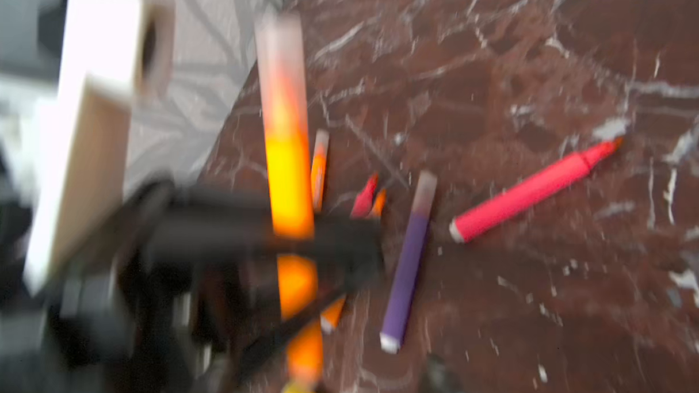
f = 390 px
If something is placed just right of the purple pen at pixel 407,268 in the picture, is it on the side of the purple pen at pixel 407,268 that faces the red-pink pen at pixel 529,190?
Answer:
Yes
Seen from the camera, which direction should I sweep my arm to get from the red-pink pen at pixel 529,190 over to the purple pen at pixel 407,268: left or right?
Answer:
Left
